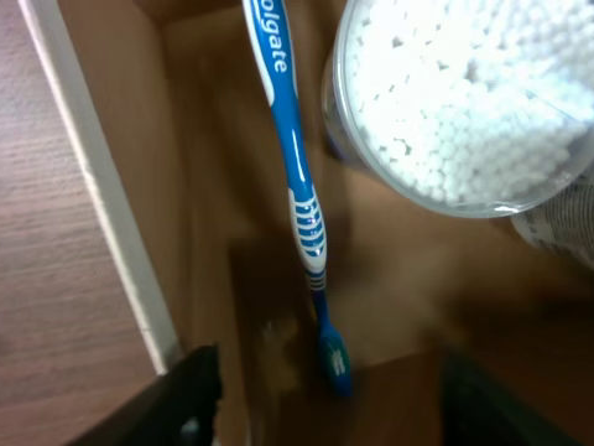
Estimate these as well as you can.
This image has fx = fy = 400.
range the surface at [340, 45] to the surface at [569, 366]: 152 mm
farther object (the surface at [363, 279] | the surface at [340, 45]): The surface at [363, 279]
the surface at [569, 366] z-depth: 152 mm
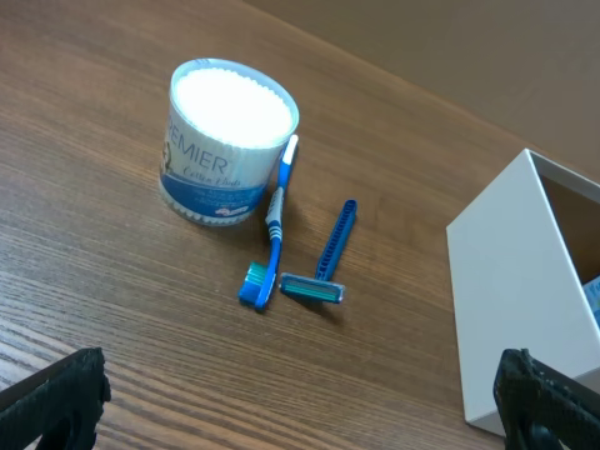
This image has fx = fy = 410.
range the surface at [75, 296] to the surface at [554, 288]: 272 mm
farther object (the surface at [403, 186] | the surface at [75, 296]): The surface at [403, 186]
the surface at [554, 288] z-depth: 236 mm
